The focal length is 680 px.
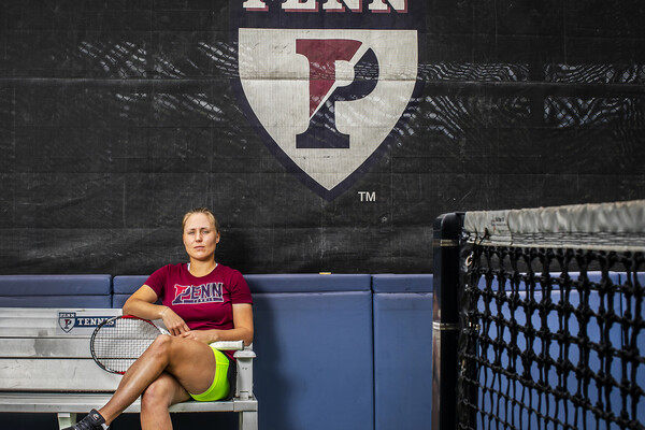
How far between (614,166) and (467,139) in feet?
2.37

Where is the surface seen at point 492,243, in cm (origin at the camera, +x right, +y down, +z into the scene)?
(43, 7, 172)

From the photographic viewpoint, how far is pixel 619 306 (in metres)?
3.06

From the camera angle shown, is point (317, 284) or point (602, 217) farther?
point (317, 284)

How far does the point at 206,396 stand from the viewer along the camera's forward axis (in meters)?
2.64

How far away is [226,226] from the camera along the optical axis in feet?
10.5

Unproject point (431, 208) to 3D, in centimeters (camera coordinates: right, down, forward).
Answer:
(52, -3, 326)

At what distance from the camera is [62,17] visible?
10.4 ft

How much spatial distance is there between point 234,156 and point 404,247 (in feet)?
2.99

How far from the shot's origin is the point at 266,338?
312 cm

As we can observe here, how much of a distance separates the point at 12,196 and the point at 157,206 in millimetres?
660

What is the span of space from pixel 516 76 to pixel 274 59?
3.80 feet

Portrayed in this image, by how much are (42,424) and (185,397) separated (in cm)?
87

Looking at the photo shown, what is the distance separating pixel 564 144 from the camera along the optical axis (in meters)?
3.29

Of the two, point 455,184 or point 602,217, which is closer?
point 602,217

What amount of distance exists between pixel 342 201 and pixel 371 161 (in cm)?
23

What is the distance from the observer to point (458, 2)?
3270 millimetres

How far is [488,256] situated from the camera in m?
1.75

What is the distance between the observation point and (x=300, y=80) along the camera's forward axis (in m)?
3.22

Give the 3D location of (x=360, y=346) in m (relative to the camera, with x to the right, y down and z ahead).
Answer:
(0.18, 0.61, 3.16)
